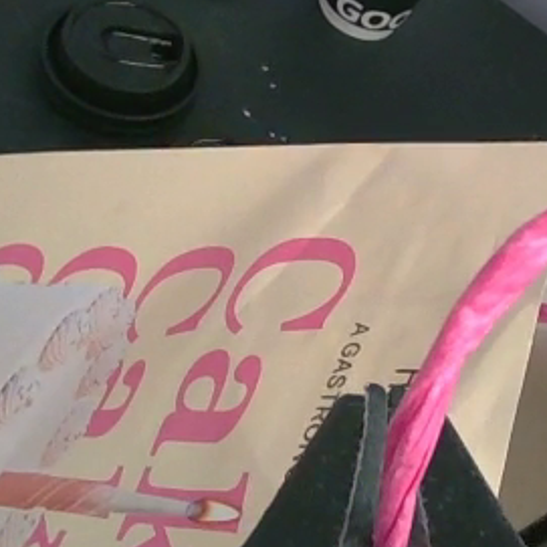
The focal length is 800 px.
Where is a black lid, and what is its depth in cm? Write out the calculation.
Location: (122, 71)
Edges: (43, 66), (196, 66)
Span in the image = 196 - 43 = 153 px
Physical span ≈ 8.1 cm
Depth = focal length · physical span / span in the image = 800 · 8.1 / 153 = 42.4 cm
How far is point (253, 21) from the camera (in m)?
0.530
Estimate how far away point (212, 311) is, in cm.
16.8
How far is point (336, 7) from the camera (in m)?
0.546
